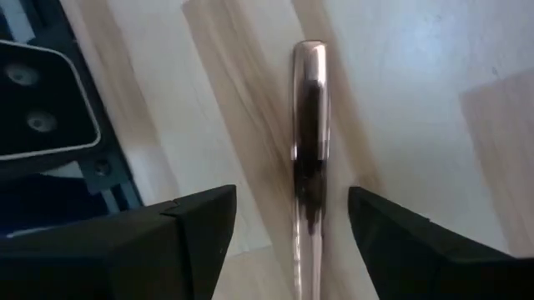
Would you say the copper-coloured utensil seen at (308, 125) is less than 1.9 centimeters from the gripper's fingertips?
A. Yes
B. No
B
